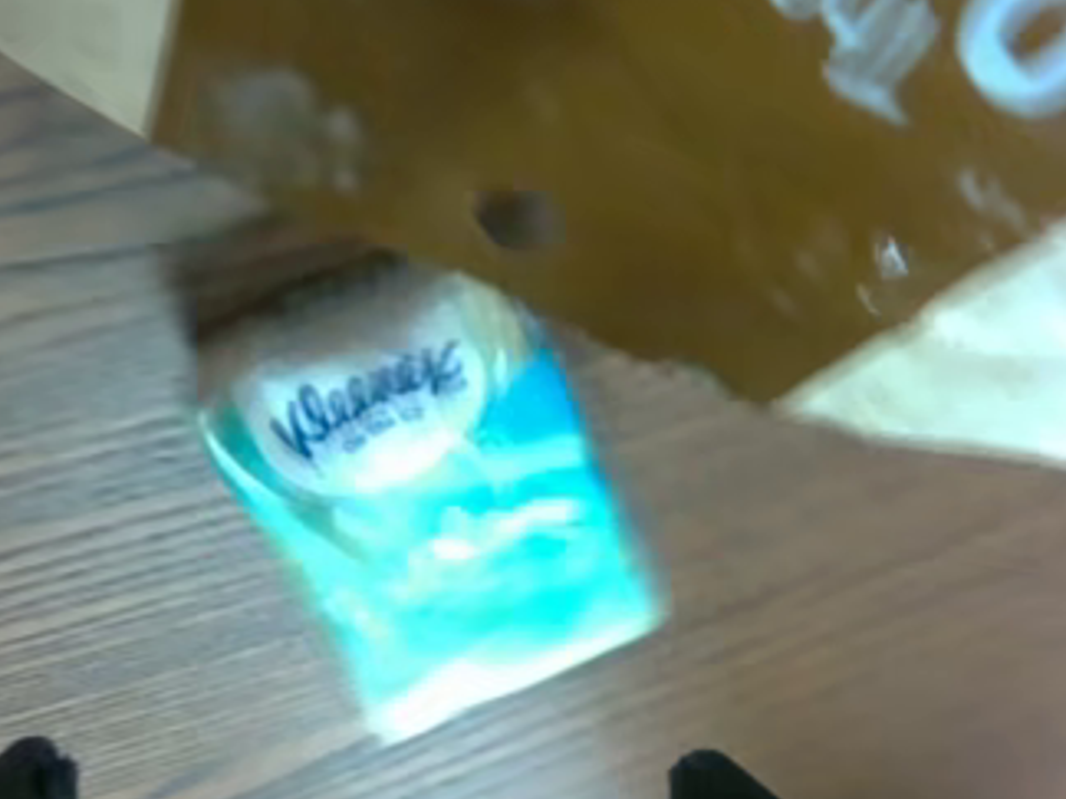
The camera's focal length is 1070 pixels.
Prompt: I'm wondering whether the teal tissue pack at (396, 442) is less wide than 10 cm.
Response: yes

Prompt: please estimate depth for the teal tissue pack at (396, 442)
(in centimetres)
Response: 15.2

